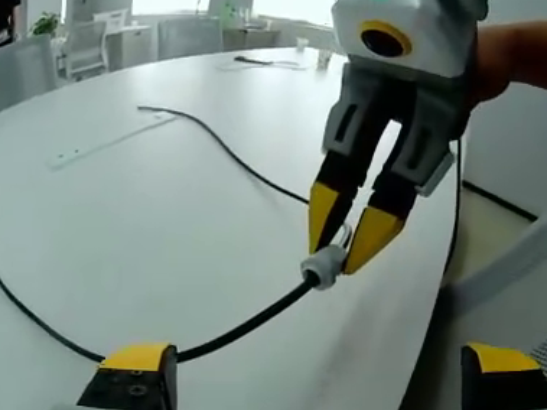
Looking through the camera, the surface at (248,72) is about 105.3 cm away.
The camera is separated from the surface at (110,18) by 262.6 cm.
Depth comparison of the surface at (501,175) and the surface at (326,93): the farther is the surface at (501,175).
